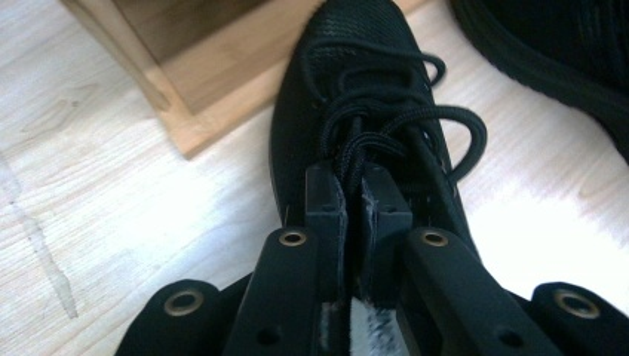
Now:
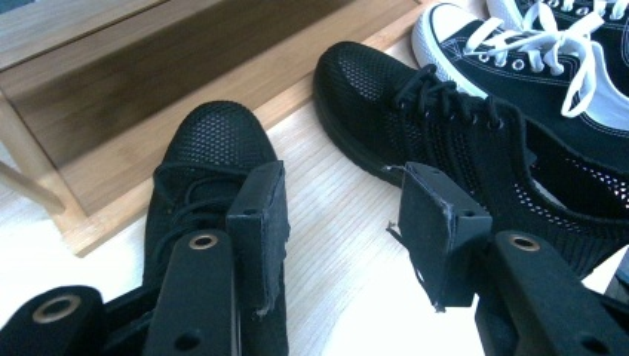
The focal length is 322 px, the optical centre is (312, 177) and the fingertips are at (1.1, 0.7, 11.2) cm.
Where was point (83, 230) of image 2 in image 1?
[190, 129]
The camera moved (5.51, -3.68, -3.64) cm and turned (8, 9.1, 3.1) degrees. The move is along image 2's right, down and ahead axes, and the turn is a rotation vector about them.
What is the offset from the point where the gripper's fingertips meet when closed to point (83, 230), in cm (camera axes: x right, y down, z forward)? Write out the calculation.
In image 1: (190, 129)
Lens distortion: small
With the camera's turn undone = (190, 129) rotated by (-8, -9.1, -3.1) degrees = (127, 181)
Disparity in y = 181 - 230 = -49 px
Pixels from centre = 181 - 177 = 4 px
Depth = (focal length * move down - pixels from centre * move ahead) / disparity = (322 * (-3.68) - 4 * (-3.64)) / (-49) = (-1184.96 - (-14.56)) / (-49) = -1170.4 / (-49) = 23.9 cm
Right of the camera ~ -17.2 cm
Down from the camera ~ 4.0 cm
Offset = (right, down, depth) - fingertips = (-17.2, 4.0, 23.9) - (1.1, 0.7, 11.2) = (-18.3, 3.3, 12.7) cm
If I closed now, would that point be between the fingertips? no
